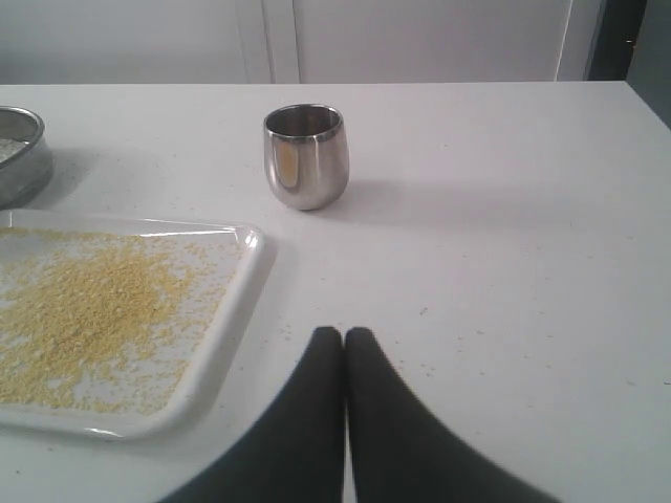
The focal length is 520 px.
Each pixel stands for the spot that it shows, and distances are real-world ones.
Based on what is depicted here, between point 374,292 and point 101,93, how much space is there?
551 mm

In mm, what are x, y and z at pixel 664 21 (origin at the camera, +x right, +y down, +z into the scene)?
(556, -352, 876)

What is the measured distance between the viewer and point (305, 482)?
0.06 m

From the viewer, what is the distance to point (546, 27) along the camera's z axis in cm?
108.8

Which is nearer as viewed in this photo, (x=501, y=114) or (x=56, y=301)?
(x=56, y=301)

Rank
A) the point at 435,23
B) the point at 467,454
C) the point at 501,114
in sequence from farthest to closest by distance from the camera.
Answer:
the point at 435,23
the point at 501,114
the point at 467,454

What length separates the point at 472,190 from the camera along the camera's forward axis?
0.47 meters

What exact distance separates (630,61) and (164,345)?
1.07 metres

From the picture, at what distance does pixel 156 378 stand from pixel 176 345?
0.086 ft

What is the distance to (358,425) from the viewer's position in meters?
0.08

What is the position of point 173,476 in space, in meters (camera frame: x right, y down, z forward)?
(-0.081, 0.125, 0.265)

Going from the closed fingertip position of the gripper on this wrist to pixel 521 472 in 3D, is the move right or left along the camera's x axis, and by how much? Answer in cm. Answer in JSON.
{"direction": "right", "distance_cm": 9.1}

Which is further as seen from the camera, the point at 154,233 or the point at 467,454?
the point at 154,233

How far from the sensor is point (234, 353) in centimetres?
32.7

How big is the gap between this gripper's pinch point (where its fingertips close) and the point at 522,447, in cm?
19.3

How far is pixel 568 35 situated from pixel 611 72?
118mm

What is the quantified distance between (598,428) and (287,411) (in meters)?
0.26

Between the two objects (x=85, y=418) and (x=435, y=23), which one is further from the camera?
(x=435, y=23)

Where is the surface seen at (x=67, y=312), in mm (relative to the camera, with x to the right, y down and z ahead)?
(-182, 56, 356)

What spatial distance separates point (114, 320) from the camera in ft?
1.14

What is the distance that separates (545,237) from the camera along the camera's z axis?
1.356ft

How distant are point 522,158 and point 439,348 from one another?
0.897 feet

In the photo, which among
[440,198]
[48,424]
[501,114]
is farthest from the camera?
[501,114]

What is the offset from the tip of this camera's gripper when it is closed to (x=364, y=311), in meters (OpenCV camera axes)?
(0.019, 0.022, 0.233)

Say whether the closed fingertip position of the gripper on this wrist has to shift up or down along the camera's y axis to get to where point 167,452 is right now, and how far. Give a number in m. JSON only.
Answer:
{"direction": "down", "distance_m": 0.084}

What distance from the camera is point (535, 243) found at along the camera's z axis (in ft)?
1.33

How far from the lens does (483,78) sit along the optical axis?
1164mm
